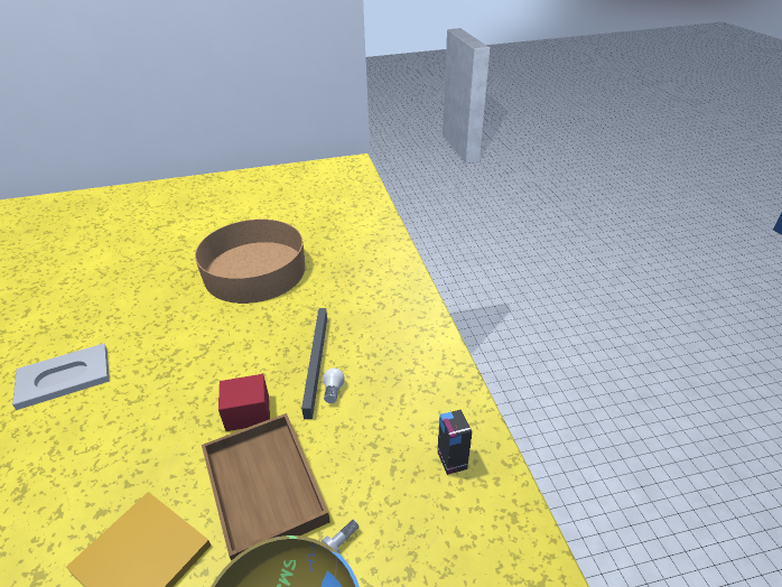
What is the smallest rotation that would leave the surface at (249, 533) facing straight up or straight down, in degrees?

about 0°

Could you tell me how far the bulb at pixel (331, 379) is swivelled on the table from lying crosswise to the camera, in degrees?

about 87°

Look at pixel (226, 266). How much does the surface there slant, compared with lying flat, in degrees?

about 0°

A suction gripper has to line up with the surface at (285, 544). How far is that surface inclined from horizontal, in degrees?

about 80°

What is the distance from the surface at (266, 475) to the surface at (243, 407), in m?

about 0.06 m

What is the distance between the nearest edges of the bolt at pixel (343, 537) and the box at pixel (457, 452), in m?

about 0.08 m

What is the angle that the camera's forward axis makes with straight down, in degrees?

about 51°

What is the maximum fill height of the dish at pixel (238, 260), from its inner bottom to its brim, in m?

about 0.03 m

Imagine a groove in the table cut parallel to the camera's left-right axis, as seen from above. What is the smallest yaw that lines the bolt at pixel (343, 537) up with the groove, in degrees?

about 46°

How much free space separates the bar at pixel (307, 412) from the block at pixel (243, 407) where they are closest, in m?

about 0.03 m

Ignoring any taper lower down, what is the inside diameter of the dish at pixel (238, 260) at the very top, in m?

about 0.12 m

